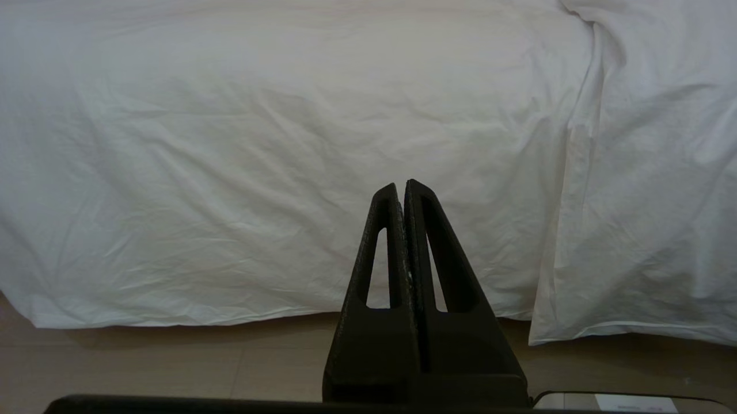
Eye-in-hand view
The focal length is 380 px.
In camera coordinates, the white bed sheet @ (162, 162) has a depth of 52.8 cm.
